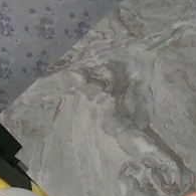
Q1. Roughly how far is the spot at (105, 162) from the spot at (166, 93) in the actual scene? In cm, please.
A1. About 12.8cm, straight-line.

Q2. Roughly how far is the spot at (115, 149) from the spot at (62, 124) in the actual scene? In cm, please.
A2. About 12.1cm, straight-line.

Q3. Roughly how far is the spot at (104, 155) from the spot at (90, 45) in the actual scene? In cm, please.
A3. About 25.4cm, straight-line.

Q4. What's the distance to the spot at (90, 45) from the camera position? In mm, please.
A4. The spot at (90, 45) sits about 722mm away.

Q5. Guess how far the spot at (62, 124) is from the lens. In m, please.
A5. 0.622m, roughly.

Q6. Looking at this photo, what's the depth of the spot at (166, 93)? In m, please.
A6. Depth: 0.556m.

